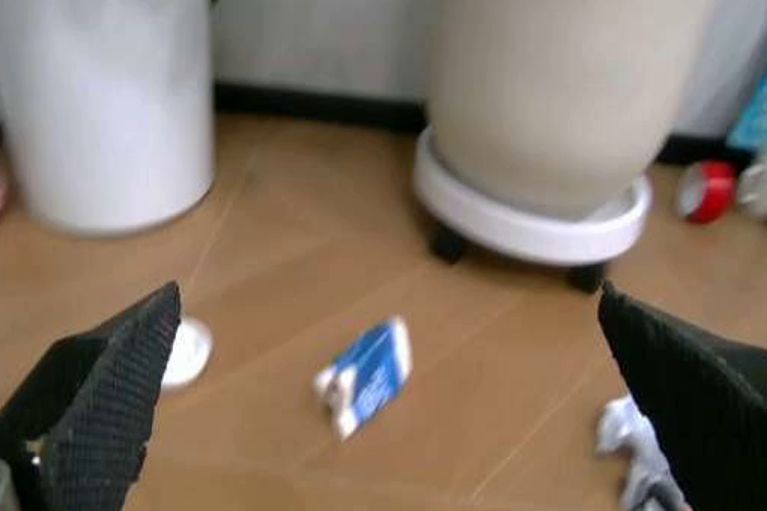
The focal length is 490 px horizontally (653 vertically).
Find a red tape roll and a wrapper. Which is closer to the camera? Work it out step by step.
Red tape roll: pixel (710, 191), depth ≈ 92.4 cm
Wrapper: pixel (363, 370), depth ≈ 57.3 cm
Compare the depths: 57.3 < 92.4
Closer: wrapper
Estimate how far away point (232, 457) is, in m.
0.54
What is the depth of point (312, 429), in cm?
57.2
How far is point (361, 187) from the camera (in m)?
0.99
